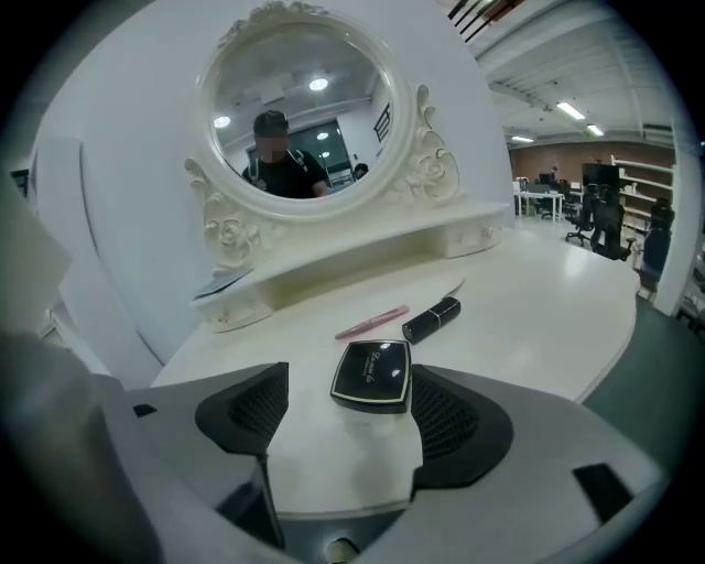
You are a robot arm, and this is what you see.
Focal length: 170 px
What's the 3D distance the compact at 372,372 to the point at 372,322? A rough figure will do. About 8 centimetres
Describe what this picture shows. A two-jawed gripper reaches over a white vanity table with an ornate mirror and a few small cosmetic items, with an office area in the background.
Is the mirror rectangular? No, it's round.
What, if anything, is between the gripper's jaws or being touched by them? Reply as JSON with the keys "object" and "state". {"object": "black compact case with a light-coloured rim", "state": "between the tips of the open jaws, apparently not lifted off the table"}
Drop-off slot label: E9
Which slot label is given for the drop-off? E9
